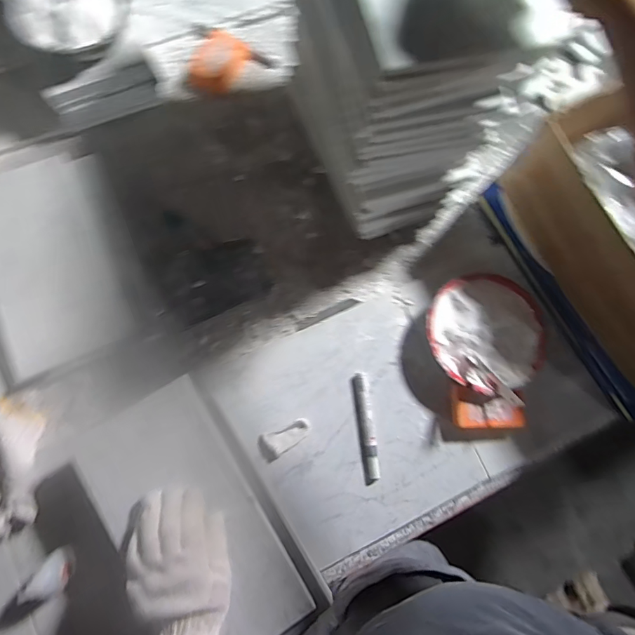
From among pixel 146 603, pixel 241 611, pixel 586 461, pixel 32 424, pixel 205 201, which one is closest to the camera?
pixel 146 603

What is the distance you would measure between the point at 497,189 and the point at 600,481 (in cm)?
124.4

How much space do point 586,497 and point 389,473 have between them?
1.209m

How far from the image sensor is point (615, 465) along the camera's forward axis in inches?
53.29

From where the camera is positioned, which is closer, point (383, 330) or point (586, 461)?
point (383, 330)

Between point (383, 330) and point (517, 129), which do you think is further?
point (517, 129)

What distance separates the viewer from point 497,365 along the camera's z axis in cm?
59.2

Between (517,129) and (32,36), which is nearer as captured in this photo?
(32,36)

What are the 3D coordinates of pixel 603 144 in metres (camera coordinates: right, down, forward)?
(0.403, -0.243, 0.600)

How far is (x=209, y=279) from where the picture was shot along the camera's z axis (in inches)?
25.53

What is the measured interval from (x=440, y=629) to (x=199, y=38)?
2.784 ft

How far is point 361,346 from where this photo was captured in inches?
24.62

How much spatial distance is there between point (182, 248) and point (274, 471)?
0.359m

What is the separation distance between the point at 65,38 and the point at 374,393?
64.9 cm

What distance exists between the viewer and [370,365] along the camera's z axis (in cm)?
61.8

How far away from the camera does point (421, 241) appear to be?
0.678 m

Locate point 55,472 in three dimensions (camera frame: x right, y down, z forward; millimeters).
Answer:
(-344, 203, 558)

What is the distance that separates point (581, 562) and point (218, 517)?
4.777 feet

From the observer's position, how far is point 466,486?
597 millimetres

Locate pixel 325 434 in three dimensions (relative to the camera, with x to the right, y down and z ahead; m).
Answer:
(0.012, 0.163, 0.593)

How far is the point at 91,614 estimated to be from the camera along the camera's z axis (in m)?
0.554

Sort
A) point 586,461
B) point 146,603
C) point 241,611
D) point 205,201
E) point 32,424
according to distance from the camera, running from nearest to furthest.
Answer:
point 146,603 < point 241,611 < point 32,424 < point 205,201 < point 586,461

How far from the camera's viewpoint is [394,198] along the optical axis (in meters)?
0.537
